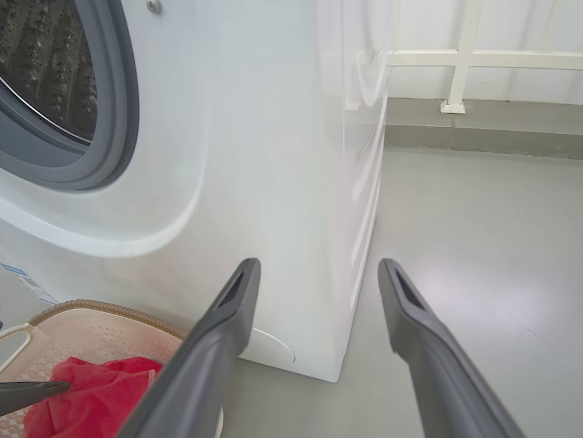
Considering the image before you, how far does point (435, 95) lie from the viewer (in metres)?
0.856

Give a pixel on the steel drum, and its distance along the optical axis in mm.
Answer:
[30, 54], 418 mm

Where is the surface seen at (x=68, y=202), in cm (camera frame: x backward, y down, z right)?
(-32.4, -1.8, -23.9)

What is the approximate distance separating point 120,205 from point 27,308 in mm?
488

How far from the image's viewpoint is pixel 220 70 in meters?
0.149

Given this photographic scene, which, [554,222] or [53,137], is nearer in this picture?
[53,137]

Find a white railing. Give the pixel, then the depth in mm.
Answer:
[528,60], 691 mm

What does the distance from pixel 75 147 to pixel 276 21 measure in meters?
0.347

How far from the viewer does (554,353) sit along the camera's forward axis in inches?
15.23

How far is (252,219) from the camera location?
0.213 metres

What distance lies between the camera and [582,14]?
657 mm

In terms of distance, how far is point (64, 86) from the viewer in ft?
1.524

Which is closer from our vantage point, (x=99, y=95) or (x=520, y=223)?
(x=99, y=95)

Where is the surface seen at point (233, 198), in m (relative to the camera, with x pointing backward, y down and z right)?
(-0.205, -0.014, -0.040)

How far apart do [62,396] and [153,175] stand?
10.93 inches

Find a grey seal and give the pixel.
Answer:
[109, 121]

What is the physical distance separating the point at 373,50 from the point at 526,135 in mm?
737

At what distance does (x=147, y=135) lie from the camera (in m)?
0.220

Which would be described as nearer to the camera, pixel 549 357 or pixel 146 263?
pixel 146 263

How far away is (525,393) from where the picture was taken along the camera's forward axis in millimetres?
356
